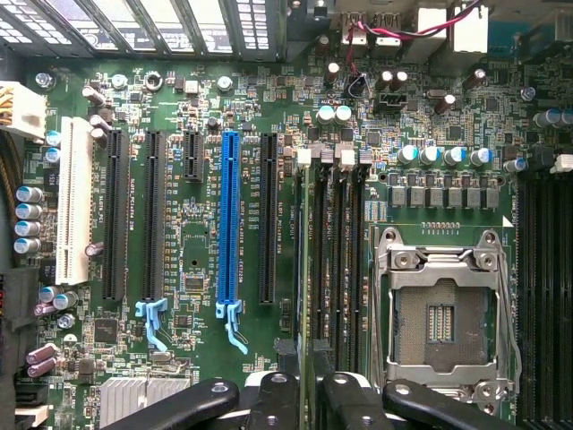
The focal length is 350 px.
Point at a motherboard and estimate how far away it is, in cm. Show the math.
Position in the image: (237, 214)
Opposite edges: (21, 241), (516, 231)
Apparent span = sqrt((516 - 21)^2 + (241 - 231)^2) = 495 px
Actual span ≈ 26.9 cm
Distance from the camera = focal length * actual span / apparent span = 350 * 26.9 / 495 = 19.0 cm
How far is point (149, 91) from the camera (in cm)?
19.6
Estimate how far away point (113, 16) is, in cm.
15.9
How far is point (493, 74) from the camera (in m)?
0.199
